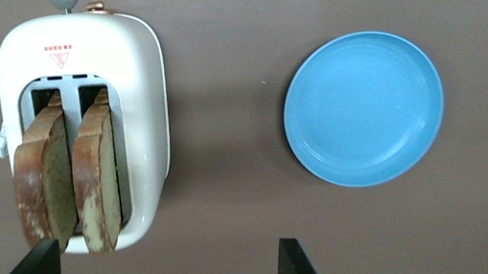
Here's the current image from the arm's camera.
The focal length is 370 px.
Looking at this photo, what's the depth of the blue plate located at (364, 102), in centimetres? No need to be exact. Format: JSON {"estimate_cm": 48}
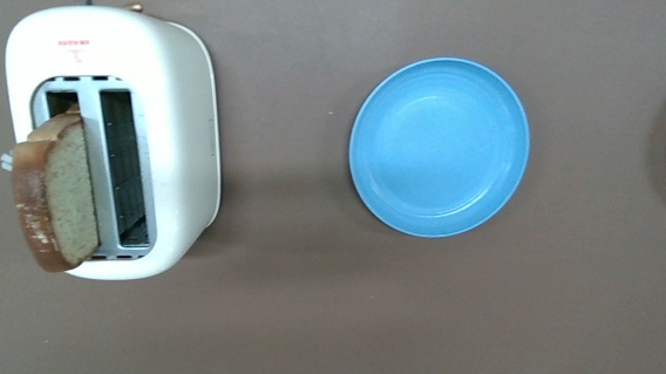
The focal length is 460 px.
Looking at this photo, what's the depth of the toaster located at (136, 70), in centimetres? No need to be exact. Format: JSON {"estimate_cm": 34}
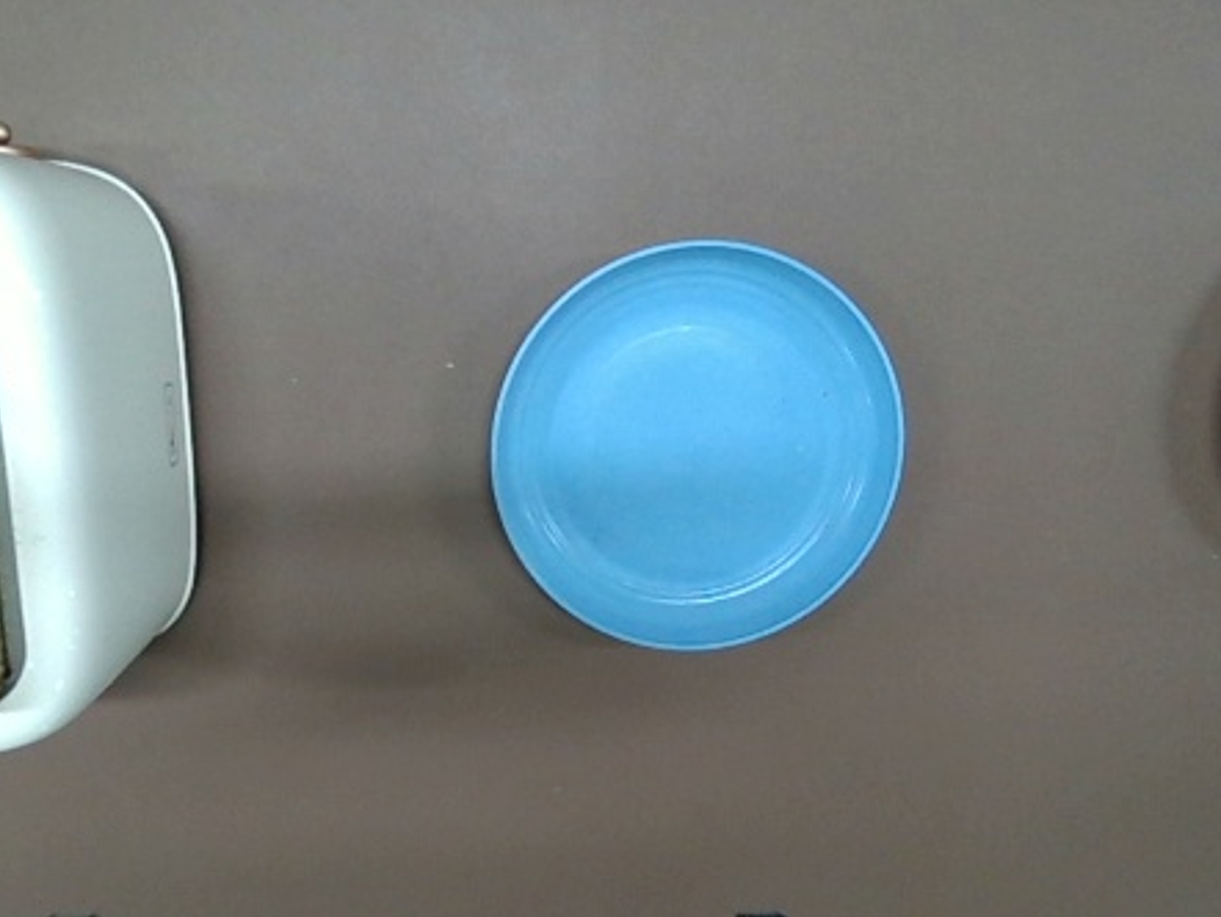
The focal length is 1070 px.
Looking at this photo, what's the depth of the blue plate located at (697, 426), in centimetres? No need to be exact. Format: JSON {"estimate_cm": 53}
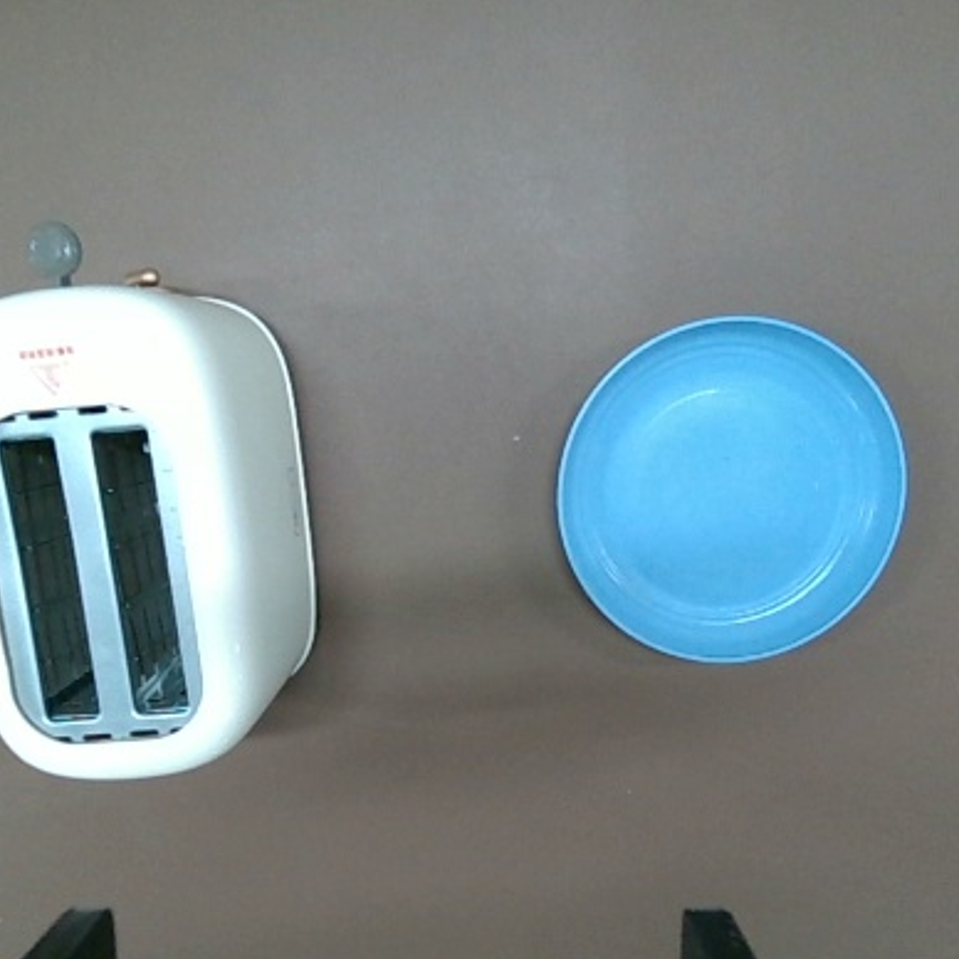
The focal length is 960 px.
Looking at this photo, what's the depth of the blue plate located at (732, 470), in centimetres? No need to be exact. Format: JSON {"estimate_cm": 56}
